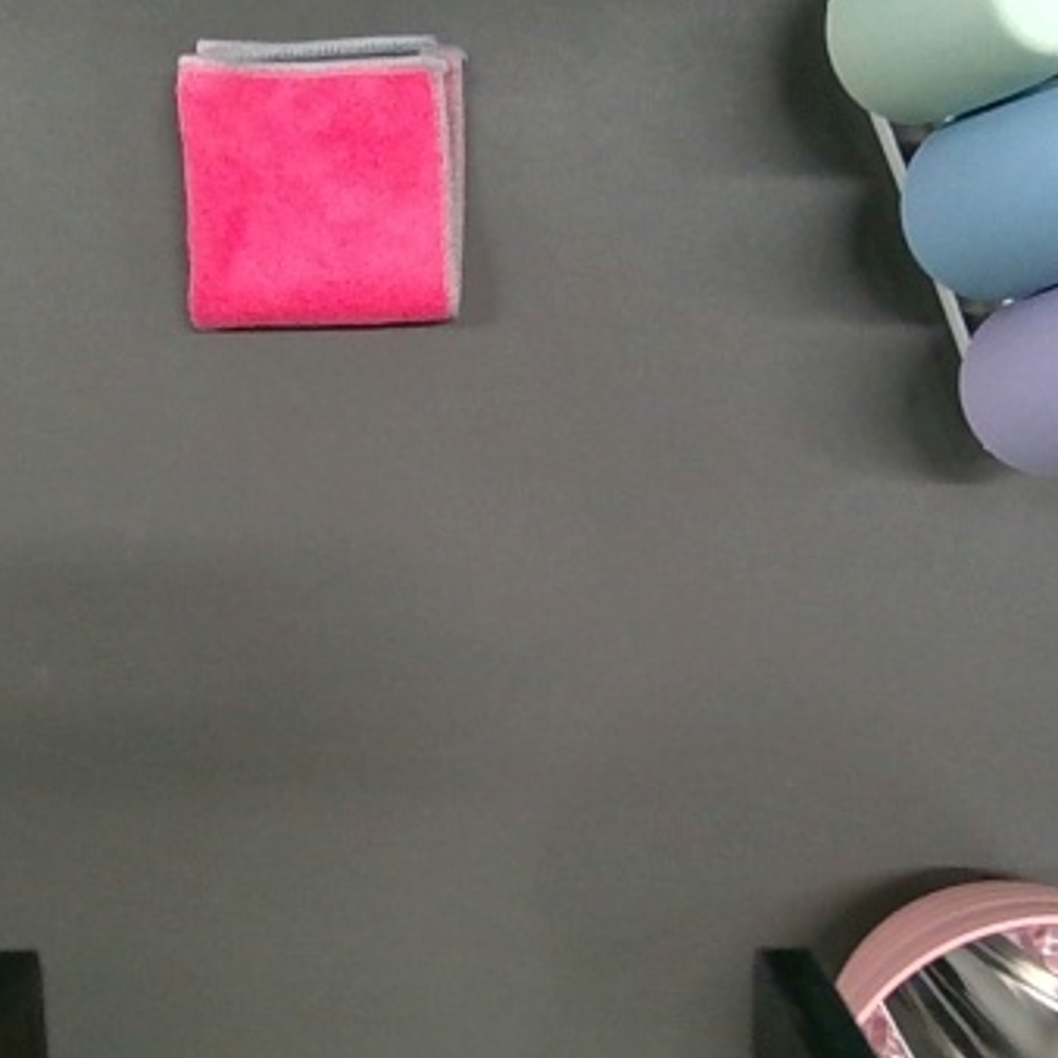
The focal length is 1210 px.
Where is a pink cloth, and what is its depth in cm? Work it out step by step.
Position in the image: (316, 142)
Opposite edges: (318, 44), (326, 324)
Apparent size = sqrt((326 - 318)^2 + (324 - 44)^2) = 280 px
Actual size: about 12.0 cm
Distance = focal length * actual size / apparent size = 1210 * 12.0 / 280 = 51.9 cm
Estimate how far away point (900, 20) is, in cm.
42.7
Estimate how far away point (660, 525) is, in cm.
58.3
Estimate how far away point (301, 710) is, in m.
0.61
